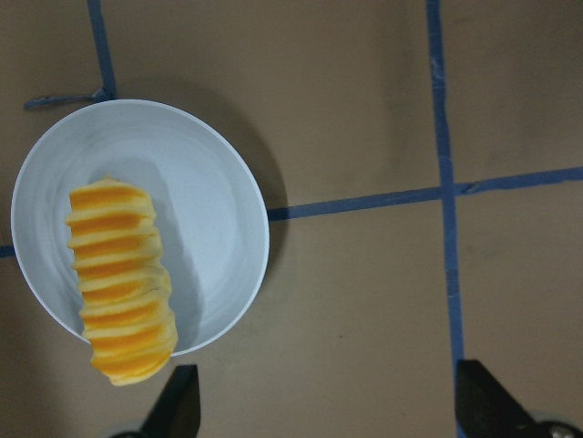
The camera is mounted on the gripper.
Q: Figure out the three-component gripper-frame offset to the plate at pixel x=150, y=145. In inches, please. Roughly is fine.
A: left: 5 inches / up: 4 inches / forward: 7 inches
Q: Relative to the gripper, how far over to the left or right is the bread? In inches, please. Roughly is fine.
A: left: 5 inches
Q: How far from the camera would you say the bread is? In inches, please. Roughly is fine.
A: 12 inches
